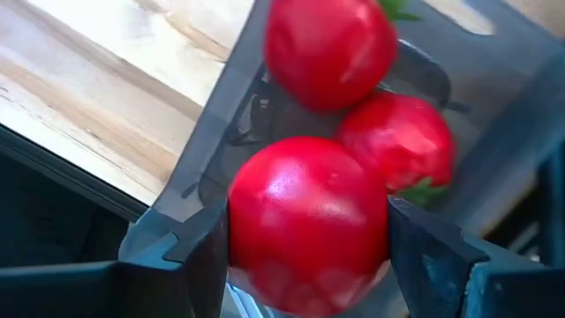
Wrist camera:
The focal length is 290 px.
Relative to the camera, pixel (x=544, y=26) sits at a depth of 172 mm.
Along the camera's viewing axis, the red tomato at (x=307, y=220) is 87 mm out.
The estimated depth of pixel (x=426, y=106) from the camera is 144 mm.
The distance between the camera and pixel (x=291, y=104) comes out to 198 mm.
